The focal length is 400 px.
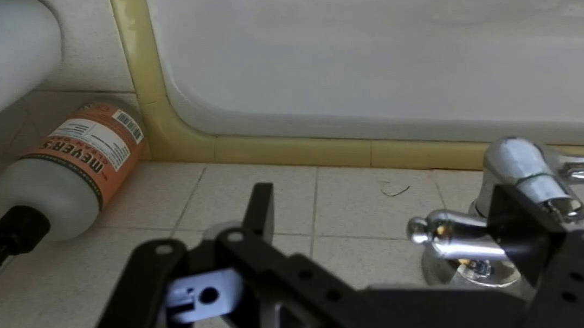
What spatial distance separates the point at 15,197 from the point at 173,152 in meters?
0.14

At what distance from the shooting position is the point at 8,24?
0.28 metres

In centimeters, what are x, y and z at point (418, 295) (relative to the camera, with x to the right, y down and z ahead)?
(3.0, 3.1, 9.4)

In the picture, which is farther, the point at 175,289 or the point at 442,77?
the point at 442,77

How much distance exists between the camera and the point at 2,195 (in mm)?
272

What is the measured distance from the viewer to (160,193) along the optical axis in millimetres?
357

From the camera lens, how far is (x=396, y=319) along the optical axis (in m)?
0.08

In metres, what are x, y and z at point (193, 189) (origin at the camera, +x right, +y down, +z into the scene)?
(-0.088, 0.023, 0.360)

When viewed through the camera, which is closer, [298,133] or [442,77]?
[442,77]

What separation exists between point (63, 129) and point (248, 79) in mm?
156

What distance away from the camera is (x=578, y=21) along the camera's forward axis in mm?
327

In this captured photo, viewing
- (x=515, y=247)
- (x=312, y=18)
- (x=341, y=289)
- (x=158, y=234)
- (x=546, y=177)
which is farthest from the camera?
(x=312, y=18)

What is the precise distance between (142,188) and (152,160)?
0.04 meters

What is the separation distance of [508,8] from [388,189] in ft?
0.59

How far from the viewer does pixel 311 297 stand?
8.4 cm

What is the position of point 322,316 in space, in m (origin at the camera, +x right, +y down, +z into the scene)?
(0.006, 0.030, 0.079)

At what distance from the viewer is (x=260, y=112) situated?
387mm

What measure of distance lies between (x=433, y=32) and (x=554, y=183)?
0.19 m

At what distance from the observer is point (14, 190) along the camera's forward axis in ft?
0.89

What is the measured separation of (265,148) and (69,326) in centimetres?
21.1

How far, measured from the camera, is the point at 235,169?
38.4 centimetres

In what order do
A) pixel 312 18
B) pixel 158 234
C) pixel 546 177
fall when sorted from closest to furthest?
pixel 546 177
pixel 158 234
pixel 312 18

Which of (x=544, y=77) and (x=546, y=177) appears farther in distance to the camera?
(x=544, y=77)
